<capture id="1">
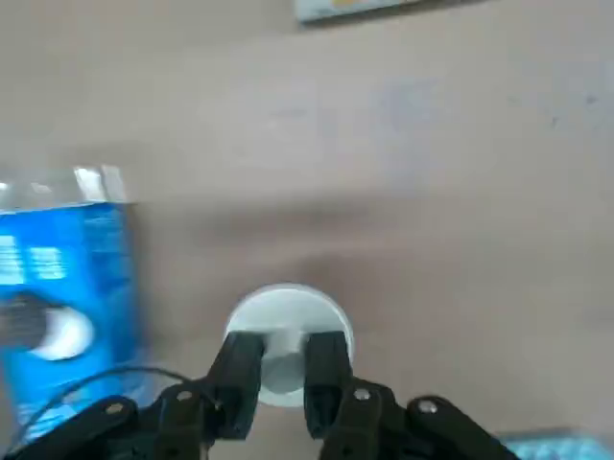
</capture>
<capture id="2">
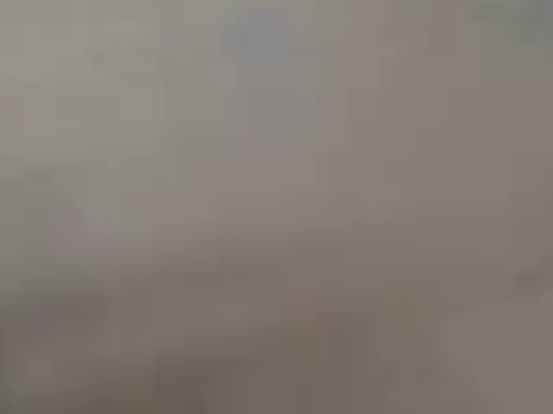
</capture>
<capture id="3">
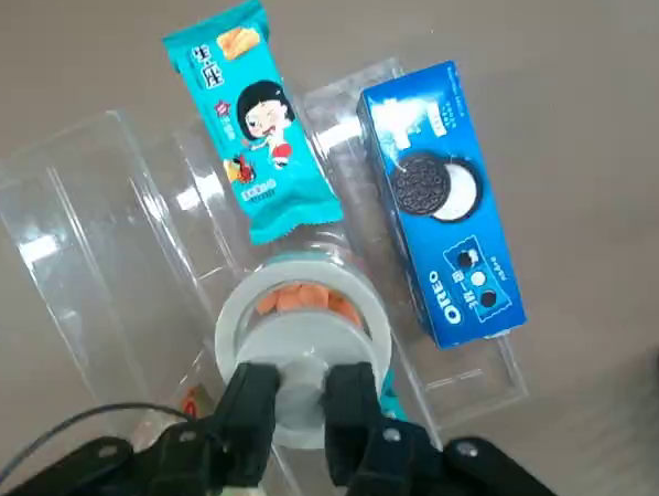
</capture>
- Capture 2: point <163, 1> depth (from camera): 51 cm.
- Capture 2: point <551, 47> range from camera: 58 cm.
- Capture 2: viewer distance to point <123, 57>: 51 cm.
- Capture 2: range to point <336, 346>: 55 cm.
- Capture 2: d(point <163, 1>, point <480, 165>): 24 cm.
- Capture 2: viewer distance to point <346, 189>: 55 cm.
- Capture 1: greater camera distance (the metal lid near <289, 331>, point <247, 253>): Point <247, 253>.
